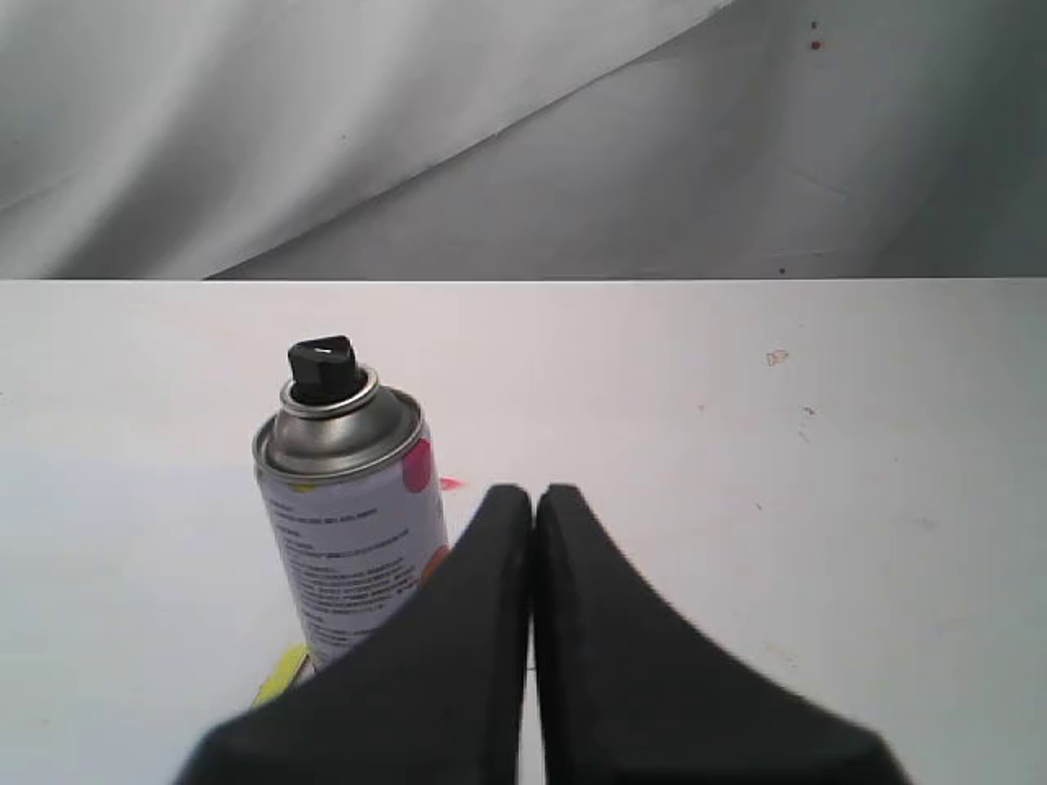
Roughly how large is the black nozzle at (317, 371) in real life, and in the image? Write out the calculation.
Actual size ≈ 2.1 cm
Opposite edges: (293, 376), (358, 365)
Size in pixels = √((358 − 293)² + (376 − 365)²) = 66 px
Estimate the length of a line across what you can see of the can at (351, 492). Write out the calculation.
Actual size ≈ 5.7 cm
Opposite edges: (270, 517), (434, 467)
Size in pixels = √((434 − 270)² + (517 − 467)²) = 171 px
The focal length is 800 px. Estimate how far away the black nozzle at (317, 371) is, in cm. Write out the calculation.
Depth = focal length × actual size / size in pixels = 800 × 2.1 / 66 = 25.5 cm
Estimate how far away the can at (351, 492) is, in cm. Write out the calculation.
Depth = focal length × actual size / size in pixels = 800 × 5.7 / 171 = 26.7 cm
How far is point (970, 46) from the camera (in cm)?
82.4
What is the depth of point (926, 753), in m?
0.296
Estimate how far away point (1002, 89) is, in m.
0.840
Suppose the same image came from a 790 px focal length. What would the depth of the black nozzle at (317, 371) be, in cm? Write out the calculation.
Depth = focal length × actual size / size in pixels = 790 × 2.1 / 66 = 25.1 cm
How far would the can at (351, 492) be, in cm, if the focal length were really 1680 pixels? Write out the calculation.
Depth = focal length × actual size / size in pixels = 1680 × 5.7 / 171 = 56.0 cm
